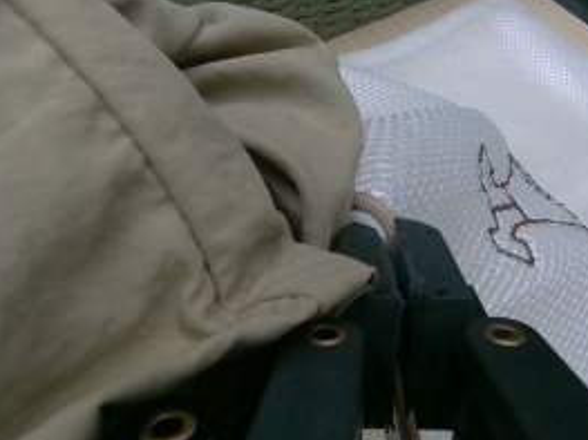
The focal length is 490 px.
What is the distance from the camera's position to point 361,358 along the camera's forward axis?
6.5 cm

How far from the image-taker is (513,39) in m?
0.374

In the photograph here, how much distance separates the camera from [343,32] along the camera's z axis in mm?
368

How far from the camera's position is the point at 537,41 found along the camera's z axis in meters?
0.369

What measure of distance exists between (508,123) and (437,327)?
294mm

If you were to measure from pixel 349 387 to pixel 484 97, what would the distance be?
12.90 inches

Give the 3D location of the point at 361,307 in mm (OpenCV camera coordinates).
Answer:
(11, 14, 78)

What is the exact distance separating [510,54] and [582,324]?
243 mm

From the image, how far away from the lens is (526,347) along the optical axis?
65 mm

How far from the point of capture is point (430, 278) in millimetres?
82

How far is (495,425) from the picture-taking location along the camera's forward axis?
2.27 inches

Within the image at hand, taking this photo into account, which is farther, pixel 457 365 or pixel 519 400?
pixel 457 365

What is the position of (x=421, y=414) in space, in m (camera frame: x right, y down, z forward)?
(0.021, 0.032, 0.077)

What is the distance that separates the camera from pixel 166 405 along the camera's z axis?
0.062 m

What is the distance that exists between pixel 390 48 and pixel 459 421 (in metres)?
0.335

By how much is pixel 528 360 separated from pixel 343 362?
0.98 inches

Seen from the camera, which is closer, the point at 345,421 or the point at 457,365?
the point at 345,421

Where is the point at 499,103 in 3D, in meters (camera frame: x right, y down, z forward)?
(0.148, -0.084, 0.337)

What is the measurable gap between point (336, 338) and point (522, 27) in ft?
1.303

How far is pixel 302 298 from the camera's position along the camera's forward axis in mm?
74
